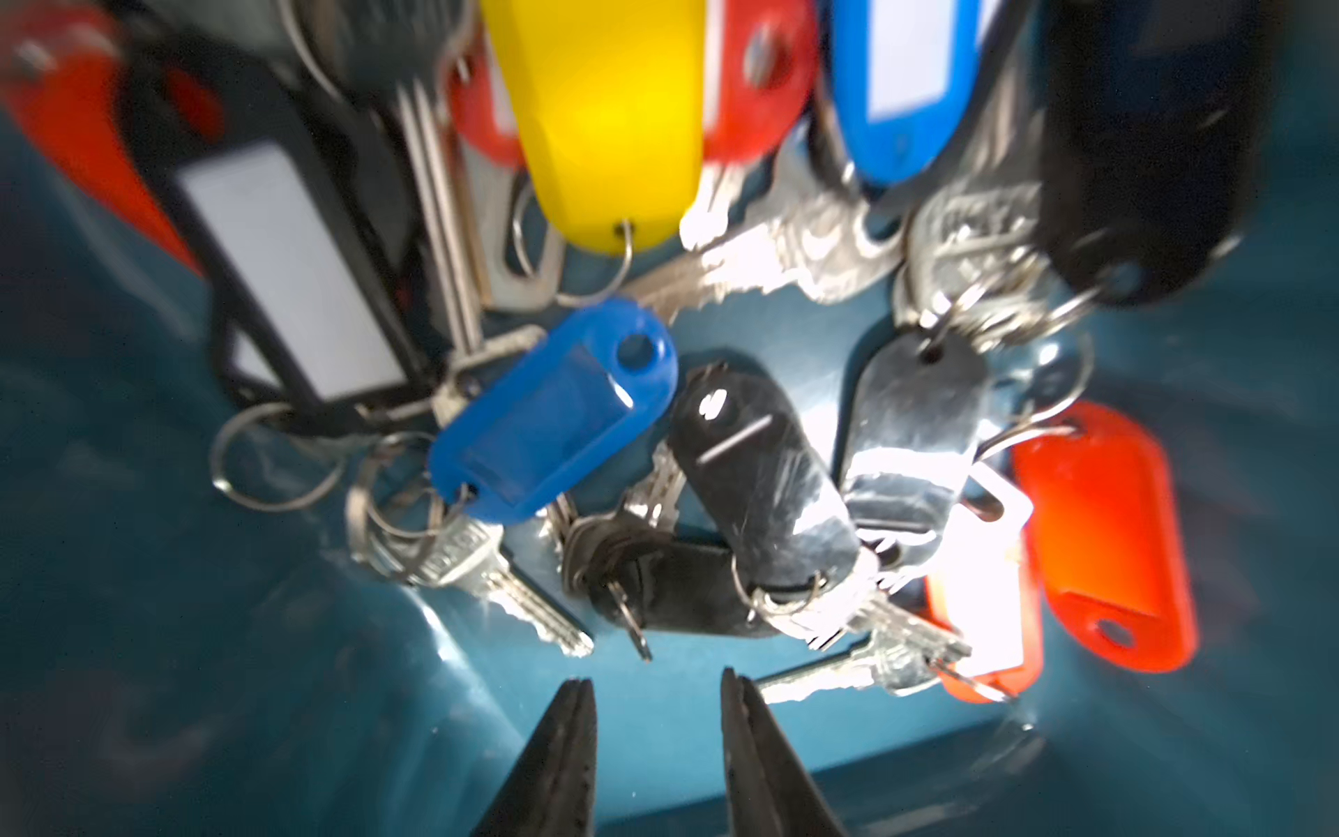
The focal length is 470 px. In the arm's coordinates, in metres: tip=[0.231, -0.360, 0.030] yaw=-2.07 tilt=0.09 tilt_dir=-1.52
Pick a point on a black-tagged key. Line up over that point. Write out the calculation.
Black-tagged key: at (755, 472)
Going straight down, the gripper lands at: (658, 642)
Offset right in the image ~ 0.018 m
Offset up in the image ~ 0.045 m
Image right, in the arm's axes = (cos(yaw), sin(yaw)) = (cos(-2.07), sin(-2.07)) = (-0.479, -0.878)
Image up, in the arm's axes = (-sin(yaw), cos(yaw)) = (0.878, -0.479)
Move = offset right * image right + offset up * image up = 0.018 * (-0.479, -0.878) + 0.045 * (0.878, -0.479) = (0.031, -0.037) m
Target = tip + move = (0.231, -0.360) + (0.031, -0.037) = (0.262, -0.397) m
Length of the move = sqrt(0.031**2 + (-0.037)**2) = 0.048 m
Lined up before the move (within 0.02 m)? 0.048 >= 0.02, so no
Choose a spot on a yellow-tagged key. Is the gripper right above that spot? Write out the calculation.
Yellow-tagged key: at (602, 62)
Going straight down, the gripper lands at: (658, 642)
Offset right in the image ~ -0.006 m
Offset up in the image ~ 0.099 m
Image right, in the arm's axes = (cos(yaw), sin(yaw)) = (cos(-2.07), sin(-2.07)) = (-0.479, -0.878)
Image up, in the arm's axes = (-sin(yaw), cos(yaw)) = (0.878, -0.479)
Move = offset right * image right + offset up * image up = -0.006 * (-0.479, -0.878) + 0.099 * (0.878, -0.479) = (0.090, -0.042) m
Target = tip + move = (0.231, -0.360) + (0.090, -0.042) = (0.321, -0.402) m
Length of the move = sqrt(0.090**2 + (-0.042)**2) = 0.099 m
Lined up (within 0.02 m)? 0.099 >= 0.02, so no
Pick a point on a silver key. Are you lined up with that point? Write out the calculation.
Silver key: at (467, 562)
Going straight down, the gripper lands at: (658, 642)
Offset right in the image ~ -0.038 m
Offset up in the image ~ 0.026 m
Image right, in the arm's axes = (cos(yaw), sin(yaw)) = (cos(-2.07), sin(-2.07)) = (-0.479, -0.878)
Image up, in the arm's axes = (-sin(yaw), cos(yaw)) = (0.878, -0.479)
Move = offset right * image right + offset up * image up = -0.038 * (-0.479, -0.878) + 0.026 * (0.878, -0.479) = (0.041, 0.021) m
Target = tip + move = (0.231, -0.360) + (0.041, 0.021) = (0.272, -0.339) m
Length of the move = sqrt(0.041**2 + 0.021**2) = 0.046 m
Lined up (within 0.02 m)? 0.046 >= 0.02, so no
